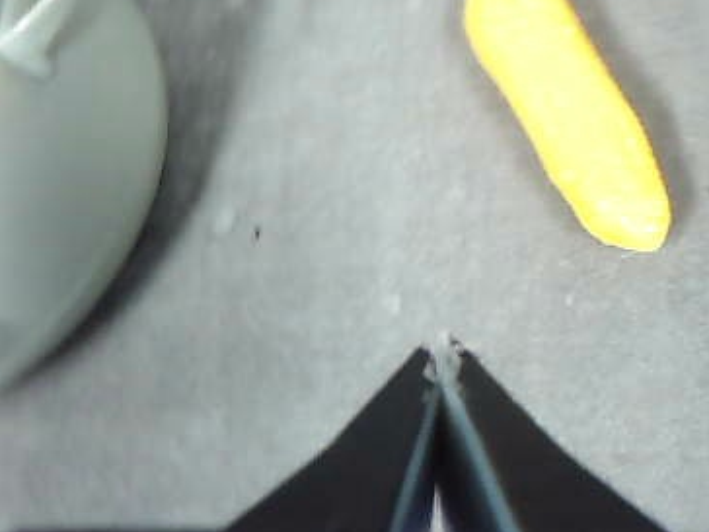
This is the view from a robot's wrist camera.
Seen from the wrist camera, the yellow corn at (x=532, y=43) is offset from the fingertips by 3.2 centimetres to the right.
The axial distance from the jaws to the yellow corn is 22.0 centimetres.
